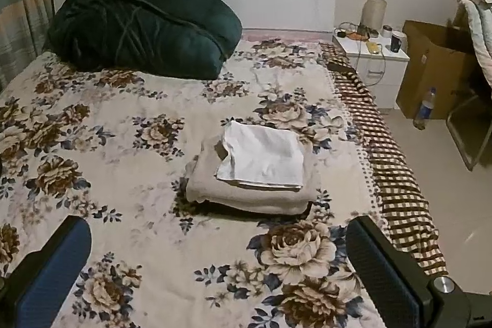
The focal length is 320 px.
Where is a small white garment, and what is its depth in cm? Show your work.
Pixel: (263, 156)
Endpoints: (226, 151), (303, 162)
Size in the image = √((303 − 226)² + (162 − 151)²) = 78 px
Actual size ≈ 19.8 cm
Depth = focal length × actual size ÷ size in the image = 320 × 19.8 ÷ 78 = 81.2 cm
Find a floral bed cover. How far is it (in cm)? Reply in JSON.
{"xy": [201, 324], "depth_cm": 55.5}
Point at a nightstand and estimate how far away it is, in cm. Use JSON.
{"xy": [382, 71], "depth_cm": 162.7}
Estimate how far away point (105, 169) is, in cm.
89.9
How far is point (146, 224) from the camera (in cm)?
75.5
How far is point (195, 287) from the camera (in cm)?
62.1
